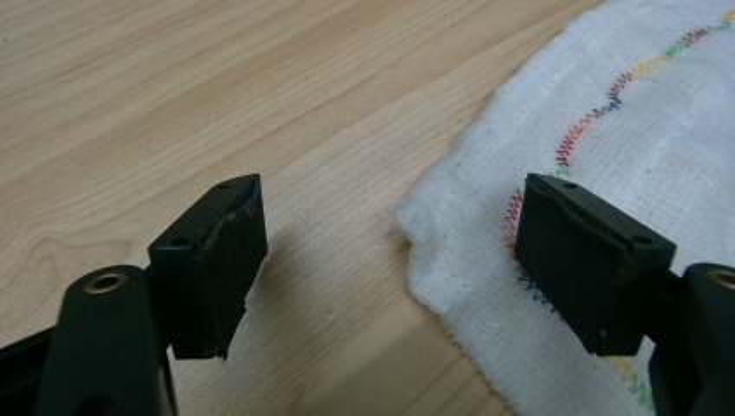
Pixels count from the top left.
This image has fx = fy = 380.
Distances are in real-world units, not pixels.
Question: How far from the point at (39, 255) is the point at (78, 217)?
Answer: 1.4 cm

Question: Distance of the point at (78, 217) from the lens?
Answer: 11.2 cm

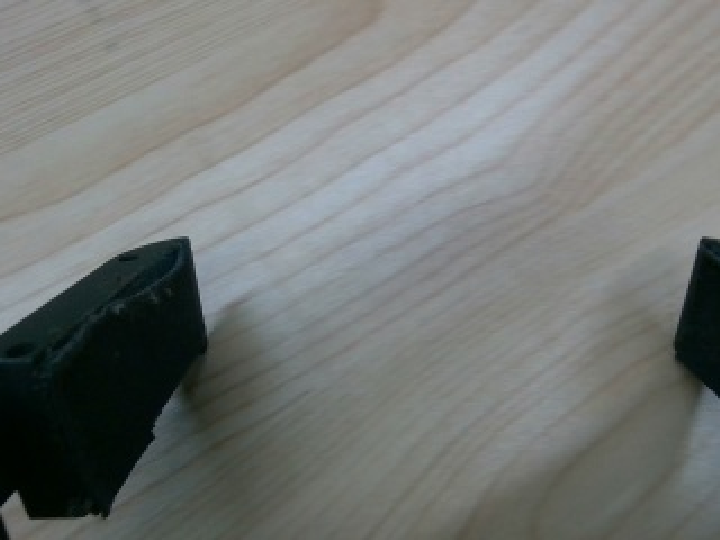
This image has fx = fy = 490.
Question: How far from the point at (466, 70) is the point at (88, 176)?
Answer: 9.4 cm

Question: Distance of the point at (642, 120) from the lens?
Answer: 11.0 cm

